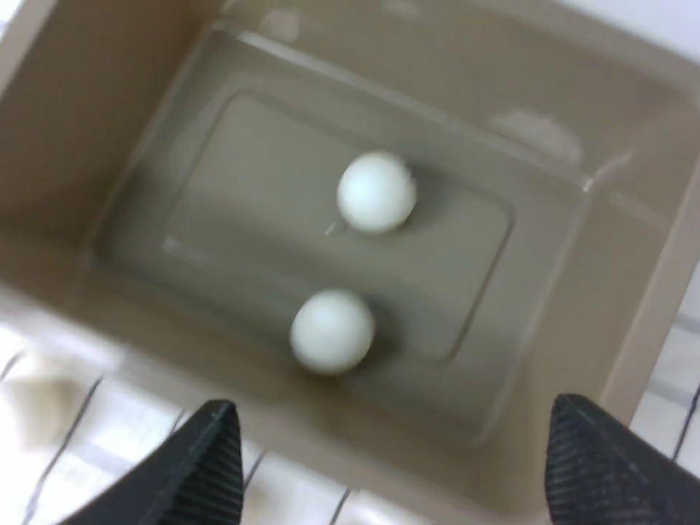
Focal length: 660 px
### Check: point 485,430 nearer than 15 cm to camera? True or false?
false

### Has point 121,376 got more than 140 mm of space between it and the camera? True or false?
true

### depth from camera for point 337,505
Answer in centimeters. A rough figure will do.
33 cm

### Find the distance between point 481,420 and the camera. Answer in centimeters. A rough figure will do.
33 cm

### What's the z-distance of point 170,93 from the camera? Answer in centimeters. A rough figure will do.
37 cm

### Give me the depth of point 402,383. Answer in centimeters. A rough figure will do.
33 cm

